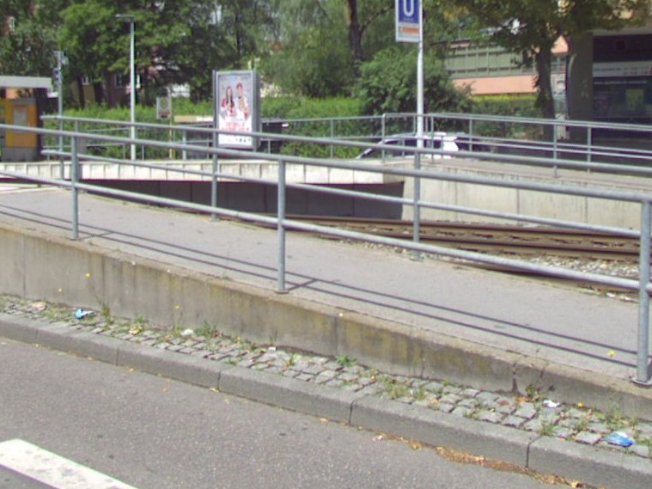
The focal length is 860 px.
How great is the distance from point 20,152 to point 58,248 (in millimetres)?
21691

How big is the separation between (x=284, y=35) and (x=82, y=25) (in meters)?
14.1

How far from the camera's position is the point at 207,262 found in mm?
6664

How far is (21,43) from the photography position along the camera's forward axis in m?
48.6

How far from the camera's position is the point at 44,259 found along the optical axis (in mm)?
7376

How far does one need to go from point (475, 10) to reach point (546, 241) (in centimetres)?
1388

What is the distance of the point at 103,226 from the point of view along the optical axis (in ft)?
26.6

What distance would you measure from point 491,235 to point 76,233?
8063 millimetres

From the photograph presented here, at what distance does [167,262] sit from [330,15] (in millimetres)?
43190

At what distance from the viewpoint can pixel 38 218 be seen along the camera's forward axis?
8.40 meters

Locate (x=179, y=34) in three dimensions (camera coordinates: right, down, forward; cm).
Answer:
(-907, -1248, 5120)

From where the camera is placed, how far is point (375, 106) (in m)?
30.1

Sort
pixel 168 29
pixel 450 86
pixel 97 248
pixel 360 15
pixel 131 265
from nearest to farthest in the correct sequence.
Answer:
pixel 131 265, pixel 97 248, pixel 450 86, pixel 360 15, pixel 168 29

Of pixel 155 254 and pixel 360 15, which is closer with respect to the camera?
pixel 155 254

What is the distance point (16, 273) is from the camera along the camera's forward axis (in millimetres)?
7686

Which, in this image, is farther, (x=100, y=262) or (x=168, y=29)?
(x=168, y=29)

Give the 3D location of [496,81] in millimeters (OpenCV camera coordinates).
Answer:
(12471, -11700, 63175)

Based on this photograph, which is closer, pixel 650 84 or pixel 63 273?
pixel 63 273

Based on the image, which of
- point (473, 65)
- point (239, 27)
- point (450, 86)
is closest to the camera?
point (450, 86)

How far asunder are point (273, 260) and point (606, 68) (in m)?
25.9

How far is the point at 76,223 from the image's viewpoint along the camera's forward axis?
24.0 feet

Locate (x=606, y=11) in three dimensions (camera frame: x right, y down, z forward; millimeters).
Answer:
(7755, -6272, 23748)

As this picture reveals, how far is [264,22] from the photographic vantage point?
6260 cm
